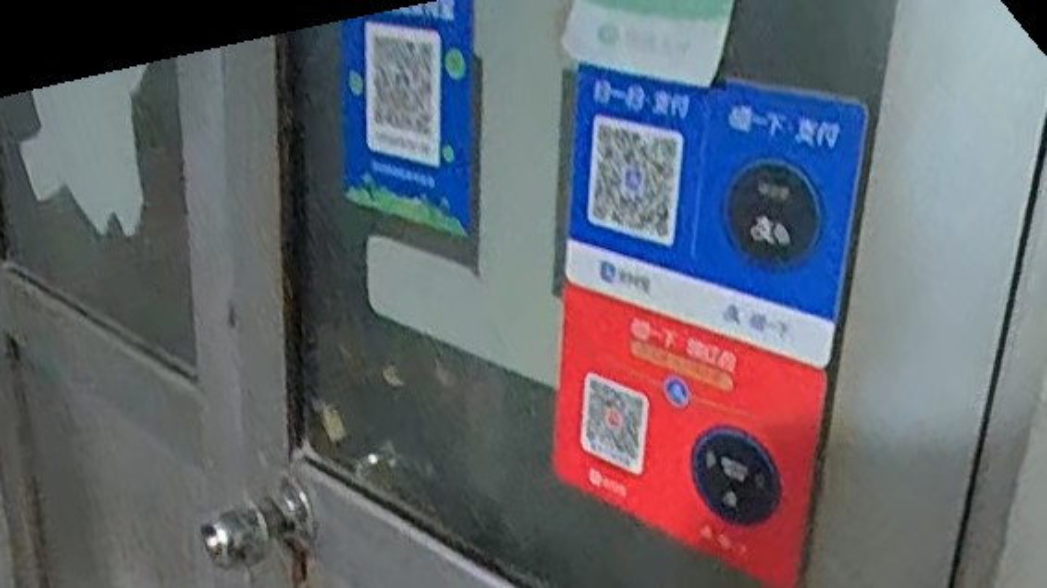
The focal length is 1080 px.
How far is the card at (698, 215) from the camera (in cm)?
51.4
